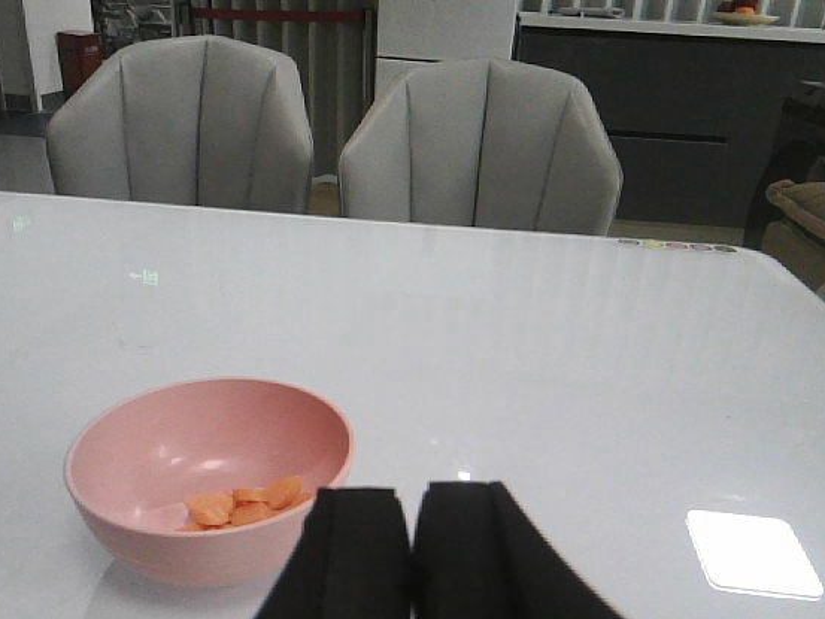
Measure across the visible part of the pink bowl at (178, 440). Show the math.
Real size ~ 12.3 cm
Edge pixels: (66, 481), (343, 481)
Size in pixels = 343 - 66 = 277 px
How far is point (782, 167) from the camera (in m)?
1.981
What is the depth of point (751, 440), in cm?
50.1
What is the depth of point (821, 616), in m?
0.360
